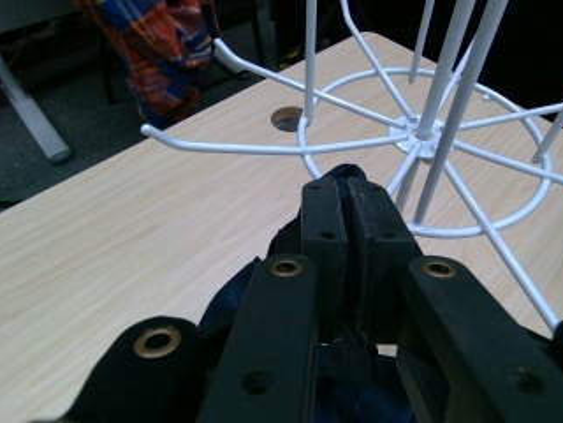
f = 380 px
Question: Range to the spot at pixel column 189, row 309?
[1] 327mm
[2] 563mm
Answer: 1

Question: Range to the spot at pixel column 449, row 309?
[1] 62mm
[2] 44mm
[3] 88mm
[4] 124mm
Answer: 1

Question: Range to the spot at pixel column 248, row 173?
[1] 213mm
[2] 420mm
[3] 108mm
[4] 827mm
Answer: 2

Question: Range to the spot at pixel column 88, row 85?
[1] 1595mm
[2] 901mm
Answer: 1

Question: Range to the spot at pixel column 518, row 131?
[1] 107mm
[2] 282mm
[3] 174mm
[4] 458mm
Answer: 4

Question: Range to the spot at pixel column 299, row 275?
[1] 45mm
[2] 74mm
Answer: 2

